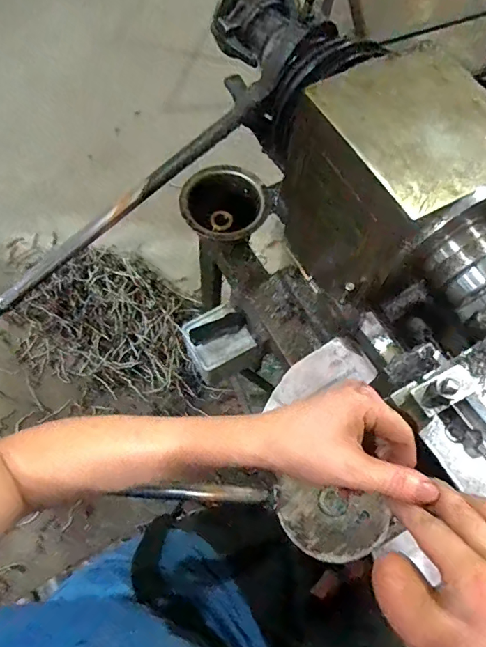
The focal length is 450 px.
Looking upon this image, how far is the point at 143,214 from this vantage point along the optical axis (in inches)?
58.27

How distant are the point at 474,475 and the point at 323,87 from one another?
37.6cm

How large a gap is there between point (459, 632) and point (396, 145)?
0.36 meters

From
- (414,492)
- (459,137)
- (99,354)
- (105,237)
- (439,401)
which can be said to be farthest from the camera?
(105,237)

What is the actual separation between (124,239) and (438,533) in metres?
1.40

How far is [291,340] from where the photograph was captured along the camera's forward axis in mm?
671

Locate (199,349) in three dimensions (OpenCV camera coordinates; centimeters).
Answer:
(-6.9, 4.1, 69.1)

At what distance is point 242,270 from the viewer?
721 millimetres

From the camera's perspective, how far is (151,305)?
4.341 feet

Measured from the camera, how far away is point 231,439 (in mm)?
304

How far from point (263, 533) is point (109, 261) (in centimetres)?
100.5

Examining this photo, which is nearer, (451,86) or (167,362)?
(451,86)

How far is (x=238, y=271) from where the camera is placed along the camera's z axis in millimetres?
719

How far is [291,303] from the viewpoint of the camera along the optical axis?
0.70m

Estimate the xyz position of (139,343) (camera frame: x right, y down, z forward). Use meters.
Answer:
(-0.311, 0.062, 1.320)

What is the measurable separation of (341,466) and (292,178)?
1.193 feet

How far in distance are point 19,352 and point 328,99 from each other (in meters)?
1.23

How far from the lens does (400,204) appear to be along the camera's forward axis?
0.39m

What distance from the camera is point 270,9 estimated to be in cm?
56.1

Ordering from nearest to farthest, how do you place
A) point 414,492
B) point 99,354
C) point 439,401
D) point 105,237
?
point 414,492 < point 439,401 < point 99,354 < point 105,237

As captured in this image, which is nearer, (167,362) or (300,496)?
(300,496)

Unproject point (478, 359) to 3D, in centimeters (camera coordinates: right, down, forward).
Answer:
(22.4, 3.5, 43.9)

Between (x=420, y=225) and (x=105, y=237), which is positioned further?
(x=105, y=237)
